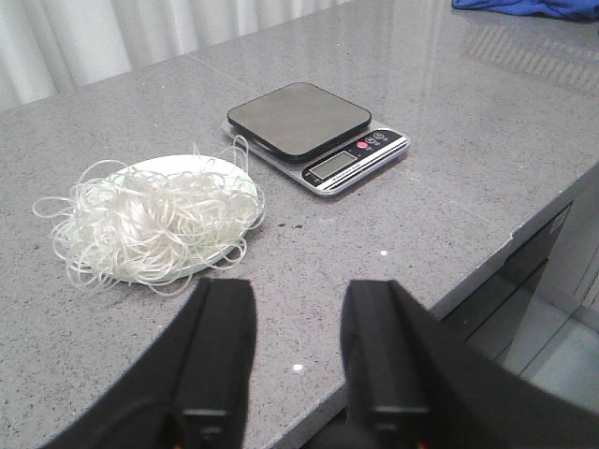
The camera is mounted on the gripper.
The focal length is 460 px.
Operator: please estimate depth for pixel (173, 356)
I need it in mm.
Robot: The depth is 82 mm.
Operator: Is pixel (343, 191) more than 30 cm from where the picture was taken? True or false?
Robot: True
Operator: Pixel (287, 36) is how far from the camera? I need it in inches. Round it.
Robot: Its depth is about 34 in.
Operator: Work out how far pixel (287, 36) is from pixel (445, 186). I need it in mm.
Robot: 512 mm
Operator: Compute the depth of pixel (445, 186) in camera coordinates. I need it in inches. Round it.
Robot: Close to 20 in.
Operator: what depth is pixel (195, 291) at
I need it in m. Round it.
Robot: Roughly 0.10 m from the viewpoint.
